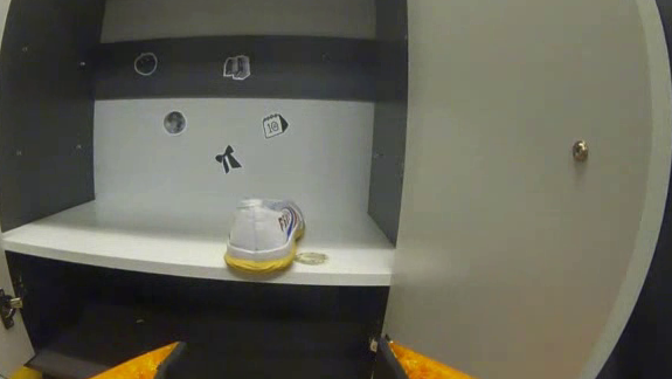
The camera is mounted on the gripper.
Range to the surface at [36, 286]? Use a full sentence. In this image, the depth of the surface at [36, 286] is roughly 36.9cm.
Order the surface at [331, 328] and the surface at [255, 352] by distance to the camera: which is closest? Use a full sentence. Looking at the surface at [331, 328] and the surface at [255, 352], the camera sits closer to the surface at [255, 352].
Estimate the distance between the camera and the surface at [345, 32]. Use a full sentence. The surface at [345, 32] has a depth from the camera of 56.9cm.
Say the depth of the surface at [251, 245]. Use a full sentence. The surface at [251, 245] has a depth from the camera of 32.9cm.
